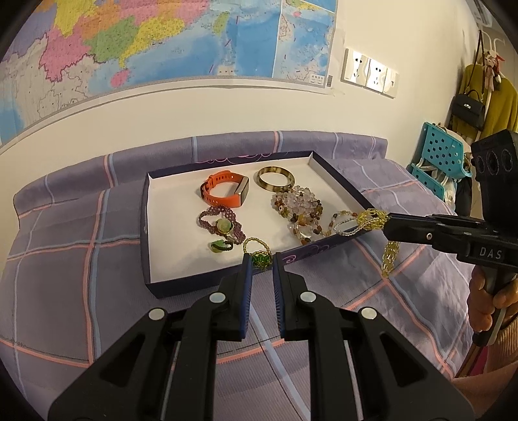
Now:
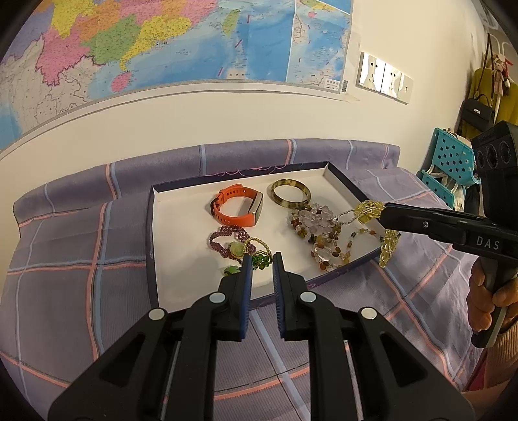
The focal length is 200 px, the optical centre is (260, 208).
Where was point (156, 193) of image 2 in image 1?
[151, 179]
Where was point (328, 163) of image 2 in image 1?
[312, 152]
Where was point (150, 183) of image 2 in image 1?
[145, 170]
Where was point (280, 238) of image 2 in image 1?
[264, 217]
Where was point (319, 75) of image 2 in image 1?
[304, 70]
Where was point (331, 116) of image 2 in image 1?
[316, 109]
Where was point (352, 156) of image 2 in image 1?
[338, 147]
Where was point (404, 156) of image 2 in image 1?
[392, 148]
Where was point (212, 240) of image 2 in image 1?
[201, 218]
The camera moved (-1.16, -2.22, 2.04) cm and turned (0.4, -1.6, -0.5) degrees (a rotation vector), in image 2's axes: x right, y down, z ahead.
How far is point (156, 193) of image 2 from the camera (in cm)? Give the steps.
In image 1: (151, 179)
Lens distortion: too large to triangulate
Depth by eye: about 25.0 cm
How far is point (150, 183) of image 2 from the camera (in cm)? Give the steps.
In image 1: (145, 170)
Lens distortion: too large to triangulate
Depth by eye: about 29.7 cm
